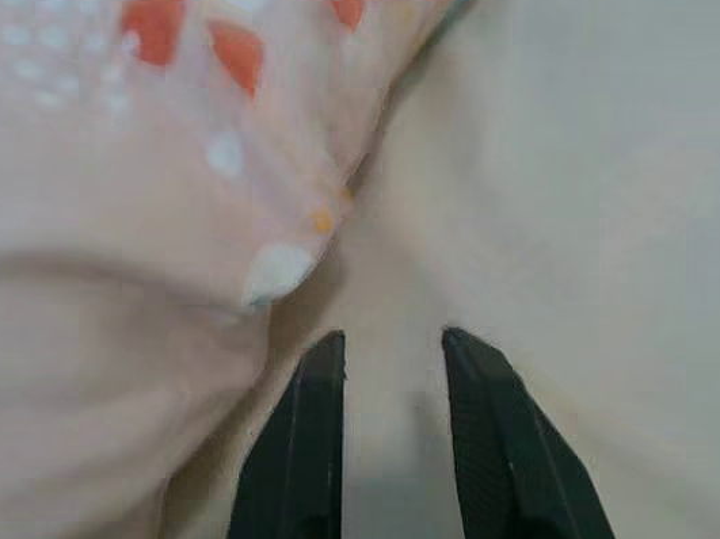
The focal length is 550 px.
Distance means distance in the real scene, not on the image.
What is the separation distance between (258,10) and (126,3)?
44 millimetres

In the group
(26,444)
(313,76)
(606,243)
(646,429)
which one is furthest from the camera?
(606,243)

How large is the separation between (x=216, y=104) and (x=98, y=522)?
4.40 inches

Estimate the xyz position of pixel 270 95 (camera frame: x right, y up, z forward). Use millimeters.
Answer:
(-28, 55, 171)

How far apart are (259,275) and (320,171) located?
0.154 ft

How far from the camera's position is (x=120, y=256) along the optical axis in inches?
4.82

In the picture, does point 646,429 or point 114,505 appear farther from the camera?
point 646,429

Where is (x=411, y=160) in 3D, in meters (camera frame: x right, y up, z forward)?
(0.026, 0.055, 0.275)

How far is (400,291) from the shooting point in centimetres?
22.2

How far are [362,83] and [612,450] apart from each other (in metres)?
0.159

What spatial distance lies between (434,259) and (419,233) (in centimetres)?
1.6

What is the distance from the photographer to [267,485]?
6.9 cm

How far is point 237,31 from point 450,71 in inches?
7.73

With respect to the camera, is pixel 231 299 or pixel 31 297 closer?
pixel 31 297

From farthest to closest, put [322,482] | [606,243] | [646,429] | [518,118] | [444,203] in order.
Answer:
[518,118] > [444,203] > [606,243] > [646,429] > [322,482]

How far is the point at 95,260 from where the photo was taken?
0.393ft

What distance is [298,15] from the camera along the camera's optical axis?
20.0 cm

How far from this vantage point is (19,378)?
0.342 feet

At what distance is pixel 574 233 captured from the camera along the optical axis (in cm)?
22.5

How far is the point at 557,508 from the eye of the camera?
0.067 metres

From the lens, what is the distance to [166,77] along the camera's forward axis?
0.508 feet

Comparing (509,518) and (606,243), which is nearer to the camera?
(509,518)

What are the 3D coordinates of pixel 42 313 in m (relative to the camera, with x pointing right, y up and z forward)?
(-0.066, -0.009, 0.111)
